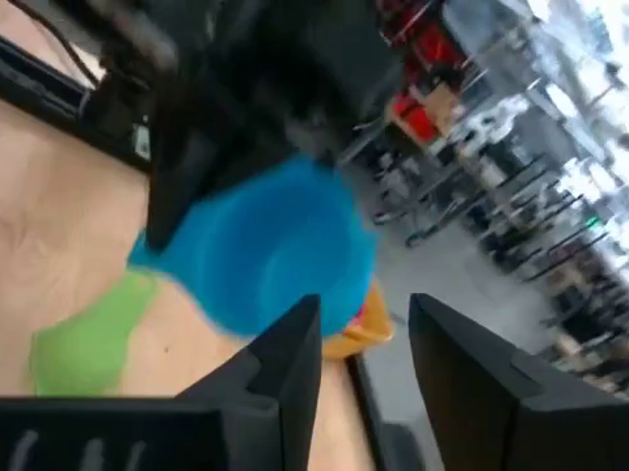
The camera depth at the spot at pixel (x=358, y=156) is 14 feet.
Looking through the camera, the spot at pixel (x=547, y=331) is about 16 feet away.
Looking at the spot at pixel (x=437, y=123) and the spot at pixel (x=623, y=302), the camera sits closer to the spot at pixel (x=437, y=123).
